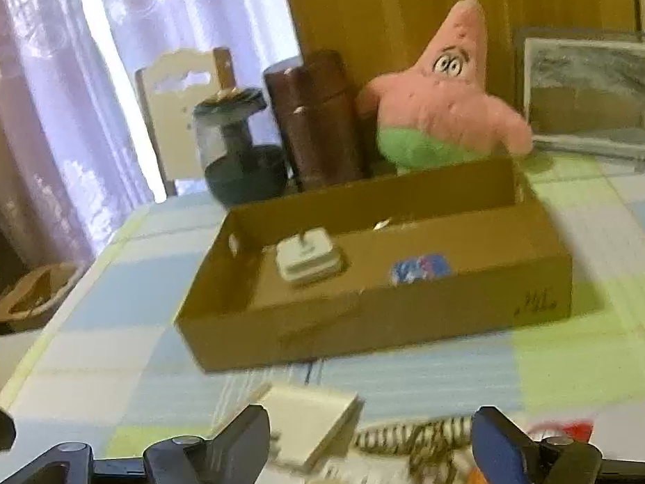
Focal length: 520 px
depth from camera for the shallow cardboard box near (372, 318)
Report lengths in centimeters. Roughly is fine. 42 cm
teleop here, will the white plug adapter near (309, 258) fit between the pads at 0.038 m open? no
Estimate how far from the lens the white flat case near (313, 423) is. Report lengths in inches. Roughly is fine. 15 in
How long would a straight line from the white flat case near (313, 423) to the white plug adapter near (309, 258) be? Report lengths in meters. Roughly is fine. 0.20 m
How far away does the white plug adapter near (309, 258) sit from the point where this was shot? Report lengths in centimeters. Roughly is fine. 53 cm
